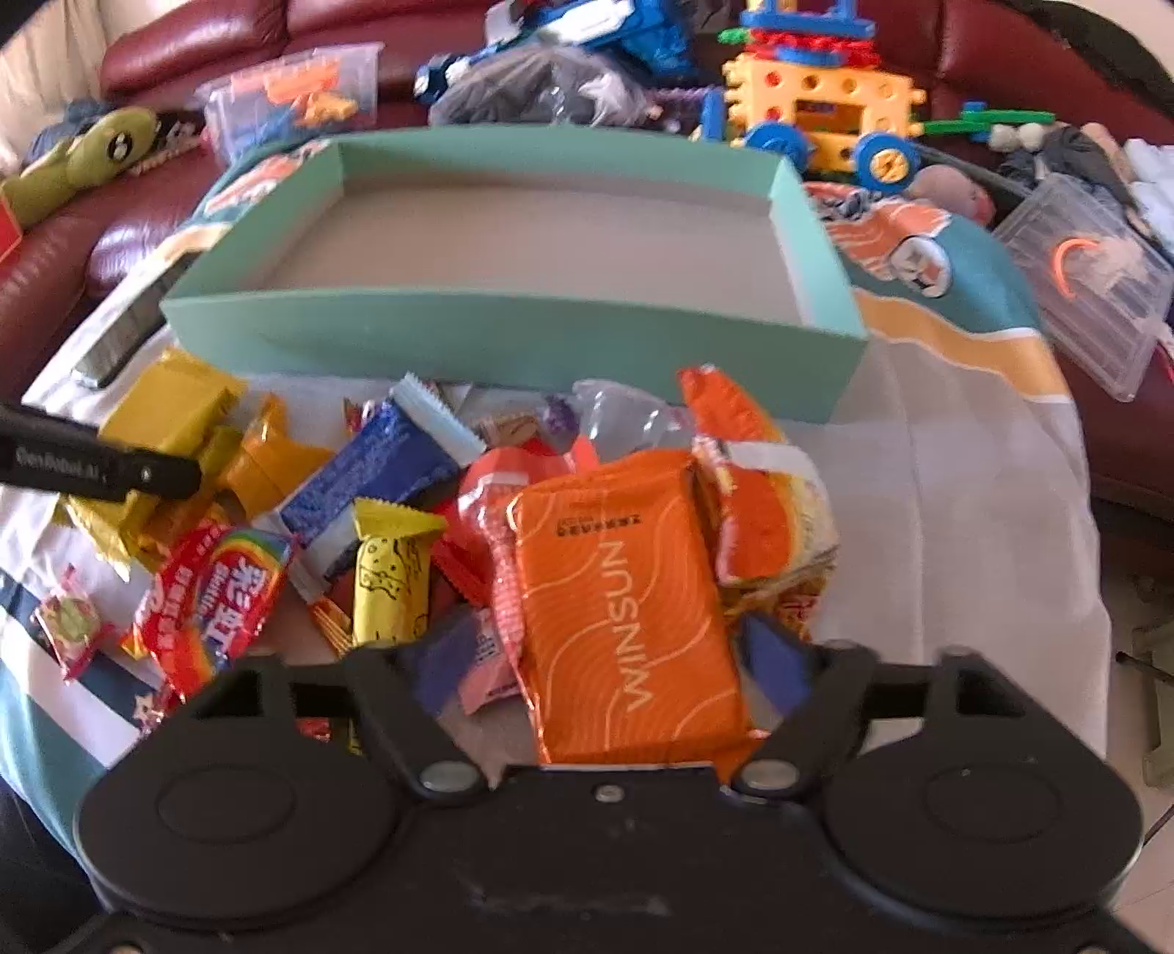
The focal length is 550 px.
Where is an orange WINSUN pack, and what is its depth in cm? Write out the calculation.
Location: (624, 610)
Opposite edges: (517, 643), (722, 607)
Size in the image = √((722 - 517)² + (643 - 607)²) = 208 px
Real size ≈ 6.0 cm
Depth = focal length · real size / size in the image = 550 · 6.0 / 208 = 15.9 cm
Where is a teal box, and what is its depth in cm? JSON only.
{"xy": [513, 329], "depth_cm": 23.5}
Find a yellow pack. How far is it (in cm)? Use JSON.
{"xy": [167, 419], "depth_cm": 19.1}
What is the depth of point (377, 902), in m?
0.04
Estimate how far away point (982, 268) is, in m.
0.33
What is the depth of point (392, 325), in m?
0.24
